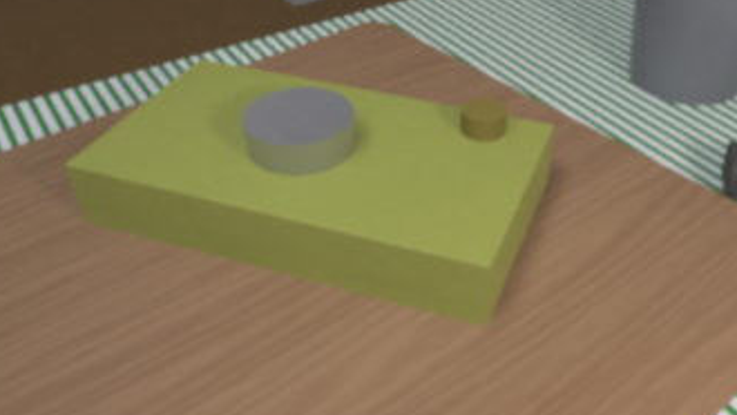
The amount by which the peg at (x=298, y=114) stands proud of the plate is 17 mm.
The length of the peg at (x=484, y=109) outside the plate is 12 mm.
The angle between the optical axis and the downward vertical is 52 deg.
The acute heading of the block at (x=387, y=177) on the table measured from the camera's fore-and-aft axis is 64 deg.
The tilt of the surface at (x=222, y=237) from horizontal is 90 deg.
